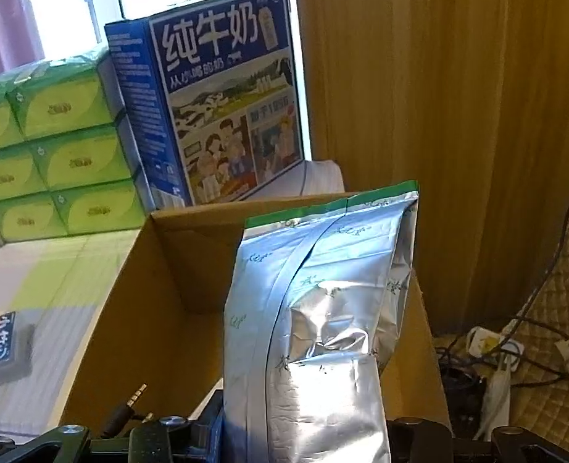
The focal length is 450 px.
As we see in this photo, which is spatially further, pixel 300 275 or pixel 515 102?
pixel 515 102

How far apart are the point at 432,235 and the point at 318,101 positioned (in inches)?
12.52

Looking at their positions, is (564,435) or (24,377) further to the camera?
(564,435)

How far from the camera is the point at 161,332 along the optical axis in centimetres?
39.2

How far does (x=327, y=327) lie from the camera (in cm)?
11.1

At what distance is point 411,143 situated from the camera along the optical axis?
68.7 centimetres

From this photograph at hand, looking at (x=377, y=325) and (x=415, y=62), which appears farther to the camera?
(x=415, y=62)

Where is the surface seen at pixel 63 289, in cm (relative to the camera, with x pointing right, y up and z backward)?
(-27.7, -6.7, -53.1)

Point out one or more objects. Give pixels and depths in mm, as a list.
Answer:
- foil bag [321,332]: 110 mm

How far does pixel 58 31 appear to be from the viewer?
1382 mm

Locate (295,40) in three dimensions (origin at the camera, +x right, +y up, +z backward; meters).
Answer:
(0.015, 0.267, -0.608)

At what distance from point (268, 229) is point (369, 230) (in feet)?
0.136

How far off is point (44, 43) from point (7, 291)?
1.136 m

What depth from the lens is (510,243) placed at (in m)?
0.800

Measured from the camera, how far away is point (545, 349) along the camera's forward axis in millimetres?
672

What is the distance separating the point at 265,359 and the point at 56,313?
0.474m

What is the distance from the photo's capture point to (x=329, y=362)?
0.103 meters

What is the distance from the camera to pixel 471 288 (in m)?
0.862
